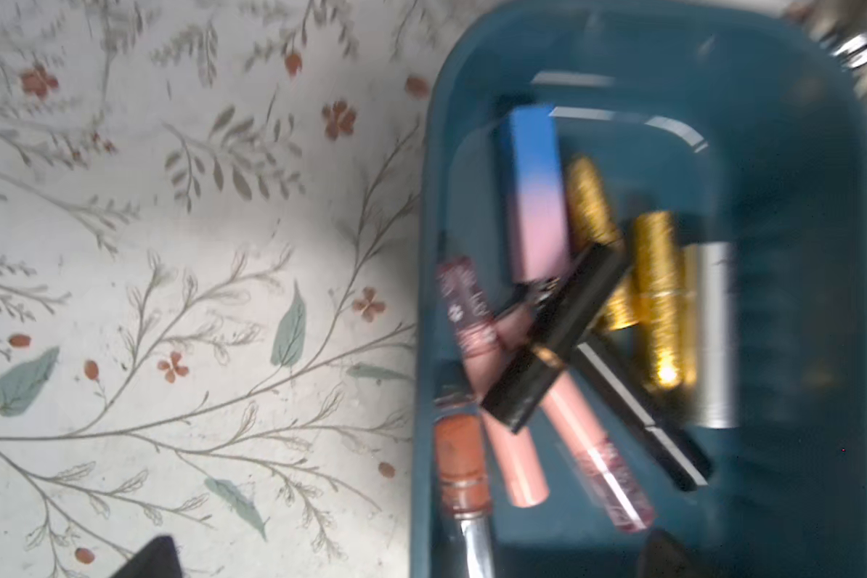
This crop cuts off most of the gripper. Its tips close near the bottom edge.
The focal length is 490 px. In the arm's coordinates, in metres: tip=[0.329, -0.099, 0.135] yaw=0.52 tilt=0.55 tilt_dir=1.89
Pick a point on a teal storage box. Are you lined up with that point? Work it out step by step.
Teal storage box: at (714, 112)
Spot straight below the gripper: (373, 423)
Offset right in the image ≈ 0.150 m
Offset up in the image ≈ 0.126 m
Image right, in the arm's axes = (cos(yaw), sin(yaw)) = (cos(0.52), sin(0.52)) = (0.868, 0.497)
Image up, in the arm's axes = (-sin(yaw), cos(yaw)) = (-0.497, 0.868)
Move = offset right × image right + offset up × image up = 0.150 × (0.868, 0.497) + 0.126 × (-0.497, 0.868) = (0.068, 0.184) m
Goal = tip + move = (0.329, -0.099) + (0.068, 0.184) = (0.397, 0.085) m
Length of the move = √(0.068² + 0.184²) = 0.196 m
Lined up (within 0.02 m)? 0.196 ≥ 0.02, so no
